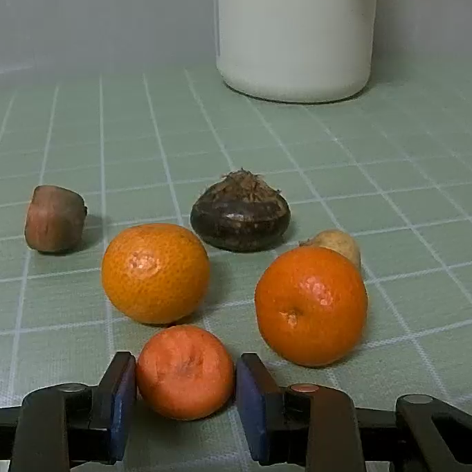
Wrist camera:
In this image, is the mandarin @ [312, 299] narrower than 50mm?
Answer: yep
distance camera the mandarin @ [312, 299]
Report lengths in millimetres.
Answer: Somewhere near 156mm.
